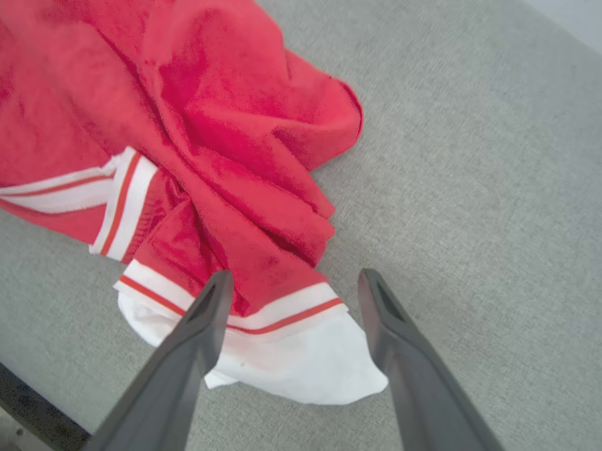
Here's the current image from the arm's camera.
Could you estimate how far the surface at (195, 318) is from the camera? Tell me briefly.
Somewhere near 3.4 inches.
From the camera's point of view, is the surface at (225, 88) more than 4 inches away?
Yes
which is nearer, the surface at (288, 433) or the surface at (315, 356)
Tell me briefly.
The nearer one is the surface at (315, 356).
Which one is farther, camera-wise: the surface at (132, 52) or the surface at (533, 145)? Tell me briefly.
That would be the surface at (533, 145).
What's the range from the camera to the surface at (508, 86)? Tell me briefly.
Estimated at 9.6 inches.
